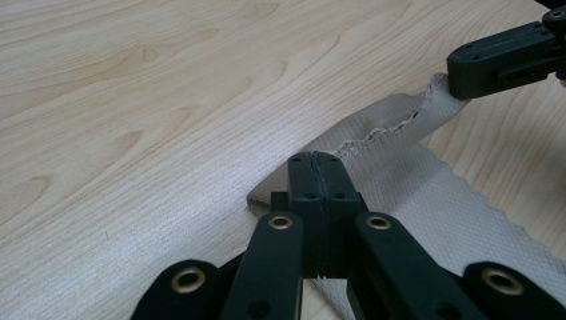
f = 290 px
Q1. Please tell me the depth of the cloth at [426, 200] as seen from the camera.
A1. 18.0cm

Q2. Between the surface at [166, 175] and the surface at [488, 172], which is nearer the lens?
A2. the surface at [166, 175]

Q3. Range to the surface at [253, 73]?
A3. 21.3cm

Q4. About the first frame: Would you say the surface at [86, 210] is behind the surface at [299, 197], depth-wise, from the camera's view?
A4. yes

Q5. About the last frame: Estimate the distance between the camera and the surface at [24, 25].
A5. 20.2cm

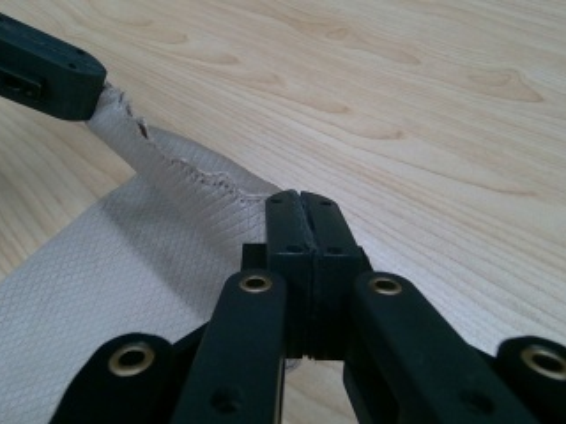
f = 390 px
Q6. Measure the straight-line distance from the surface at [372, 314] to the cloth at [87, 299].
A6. 14.4cm

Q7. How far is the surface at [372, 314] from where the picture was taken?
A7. 6.5cm

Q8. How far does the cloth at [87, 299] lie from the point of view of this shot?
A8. 16.6cm

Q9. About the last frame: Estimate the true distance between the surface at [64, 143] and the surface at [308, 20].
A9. 18.0cm

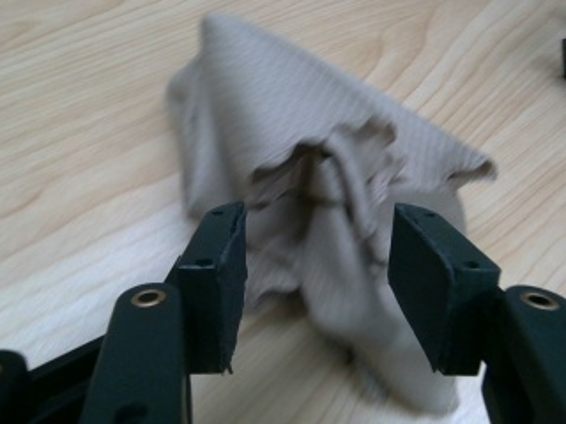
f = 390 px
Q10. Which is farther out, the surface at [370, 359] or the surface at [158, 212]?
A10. the surface at [158, 212]

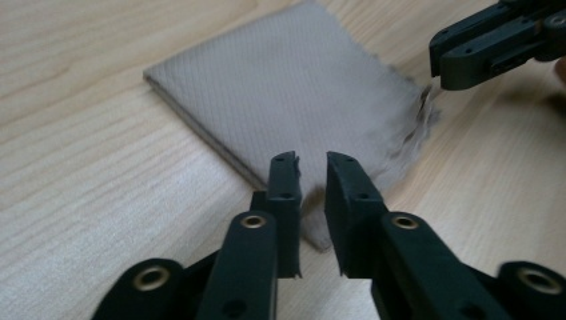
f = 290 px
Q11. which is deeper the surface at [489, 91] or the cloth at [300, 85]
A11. the surface at [489, 91]

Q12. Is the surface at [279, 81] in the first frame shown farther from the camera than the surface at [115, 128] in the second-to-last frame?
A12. yes

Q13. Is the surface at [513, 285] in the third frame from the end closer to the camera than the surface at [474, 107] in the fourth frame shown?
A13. yes

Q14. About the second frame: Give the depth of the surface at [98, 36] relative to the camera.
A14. 28.3cm

